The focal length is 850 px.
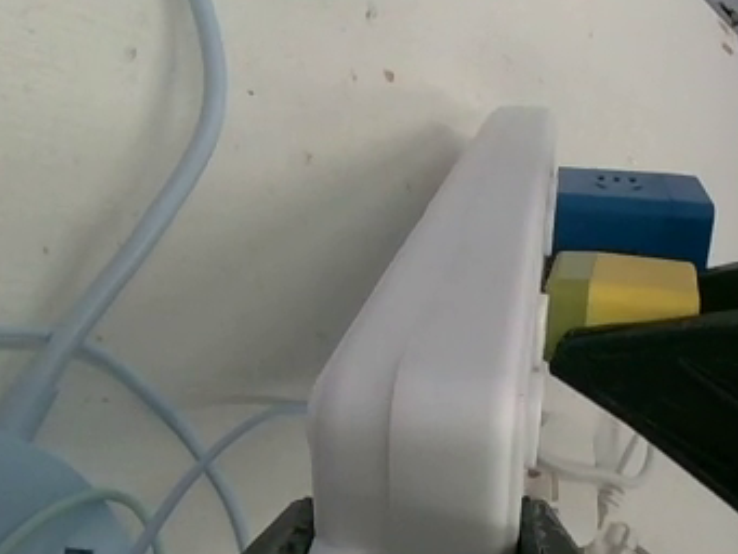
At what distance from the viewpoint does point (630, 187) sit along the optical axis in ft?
1.036

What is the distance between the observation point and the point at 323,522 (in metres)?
0.118

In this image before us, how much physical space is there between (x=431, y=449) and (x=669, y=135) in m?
0.572

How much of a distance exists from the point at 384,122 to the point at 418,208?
0.039m

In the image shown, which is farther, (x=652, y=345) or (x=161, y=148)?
(x=161, y=148)

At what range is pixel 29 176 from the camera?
0.247 m

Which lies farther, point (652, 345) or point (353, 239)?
point (353, 239)

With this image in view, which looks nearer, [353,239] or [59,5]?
[59,5]

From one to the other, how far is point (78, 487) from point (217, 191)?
11.9cm

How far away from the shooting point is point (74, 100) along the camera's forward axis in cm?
26.2

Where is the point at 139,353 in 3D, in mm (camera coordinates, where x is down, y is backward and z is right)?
(24, -260, -68)

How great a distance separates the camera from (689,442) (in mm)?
227

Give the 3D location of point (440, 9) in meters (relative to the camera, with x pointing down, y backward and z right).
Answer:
(-0.126, -0.414, 0.035)

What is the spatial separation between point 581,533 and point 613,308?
0.786ft

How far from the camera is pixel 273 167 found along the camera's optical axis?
12.42 inches

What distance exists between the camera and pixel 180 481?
0.262 metres

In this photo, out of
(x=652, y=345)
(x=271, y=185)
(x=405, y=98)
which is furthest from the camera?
(x=405, y=98)

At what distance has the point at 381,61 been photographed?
1.229 ft

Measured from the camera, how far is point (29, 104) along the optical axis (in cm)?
25.1

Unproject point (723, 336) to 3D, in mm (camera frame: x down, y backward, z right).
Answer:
(16, -216, 95)

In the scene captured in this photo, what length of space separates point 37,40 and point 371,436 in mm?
192

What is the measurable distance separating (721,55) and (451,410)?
2.436ft

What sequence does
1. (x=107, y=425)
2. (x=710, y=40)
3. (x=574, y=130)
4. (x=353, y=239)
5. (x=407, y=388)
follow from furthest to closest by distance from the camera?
(x=710, y=40), (x=574, y=130), (x=353, y=239), (x=107, y=425), (x=407, y=388)
